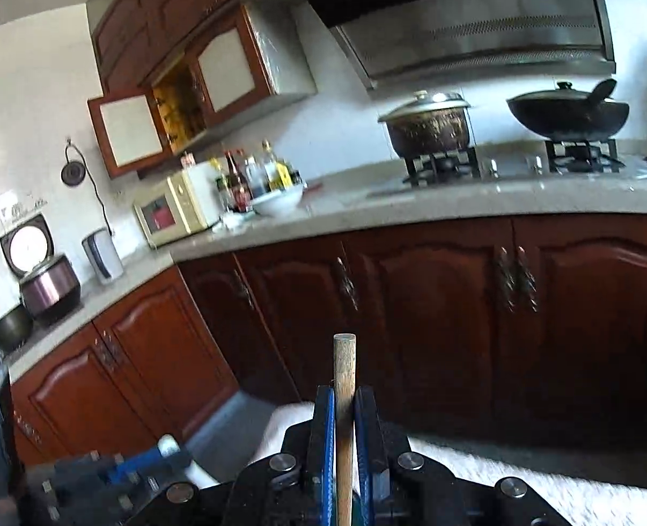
Is the spot at x=407, y=174 less than 2000 mm out from the lens?
yes
Is the spot at x=240, y=459 less than 500 mm out from the lens?
no
Is the spot at x=357, y=345 less than 680 mm out from the lens?
no
Is the spot at x=416, y=385 less than 1200 mm out from the lens?
yes
Is the spot at x=416, y=274 less than 1000 mm out from the lens?
yes
Is the spot at x=119, y=219 less than 1000 mm out from the lens?
no
